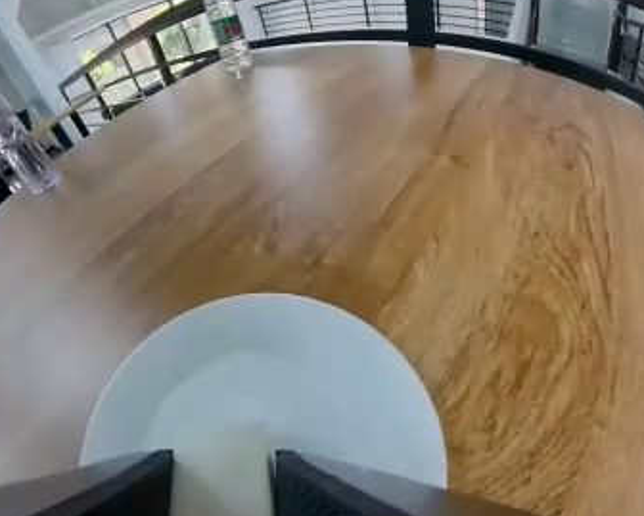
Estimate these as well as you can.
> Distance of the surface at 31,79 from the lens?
About 1792 mm.
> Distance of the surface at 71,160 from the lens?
About 438 mm.
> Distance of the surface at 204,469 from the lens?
About 78 mm.
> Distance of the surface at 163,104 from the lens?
About 537 mm.
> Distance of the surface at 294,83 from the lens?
About 433 mm.
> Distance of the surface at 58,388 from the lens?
About 114 mm.
